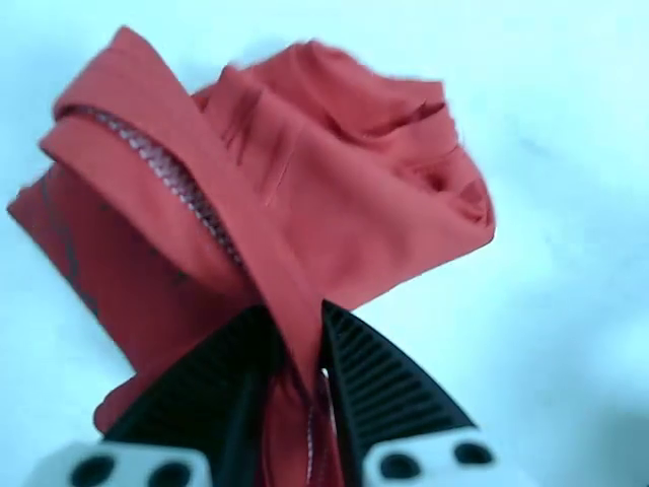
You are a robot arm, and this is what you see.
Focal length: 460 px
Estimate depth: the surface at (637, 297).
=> about 223 millimetres
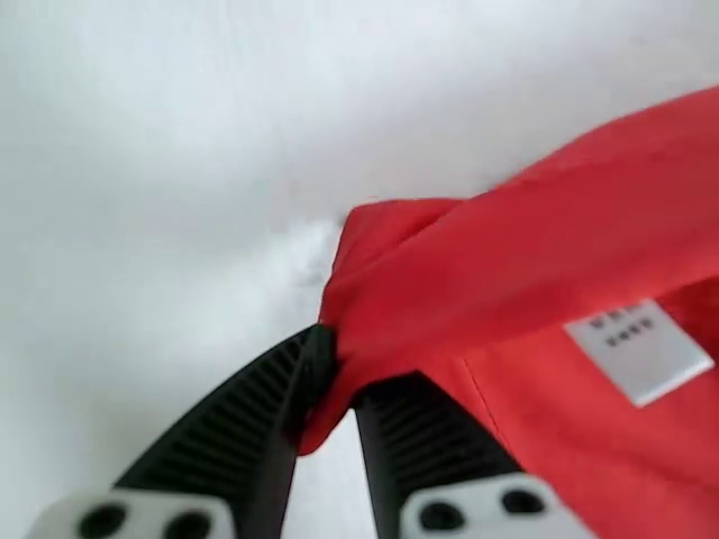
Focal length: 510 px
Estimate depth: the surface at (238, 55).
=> about 173 millimetres
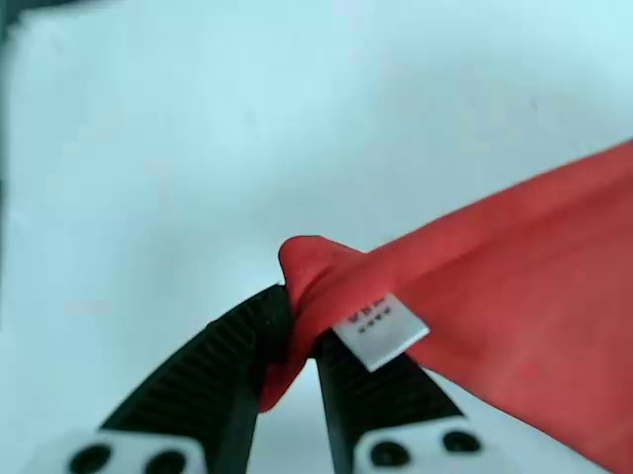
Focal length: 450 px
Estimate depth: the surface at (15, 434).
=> about 432 millimetres
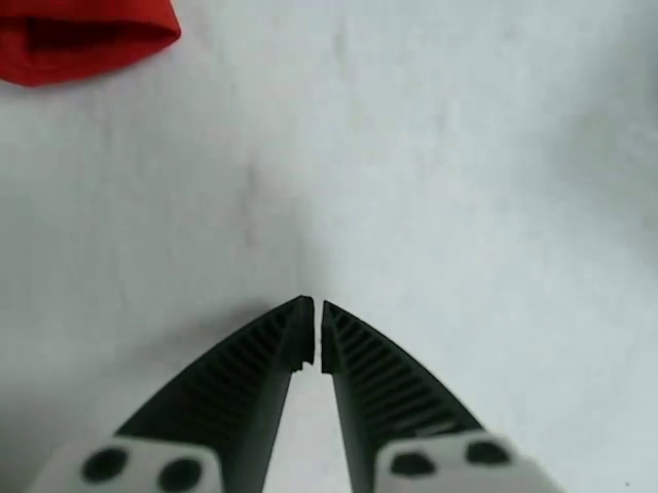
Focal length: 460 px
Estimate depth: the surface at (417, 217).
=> about 136 millimetres
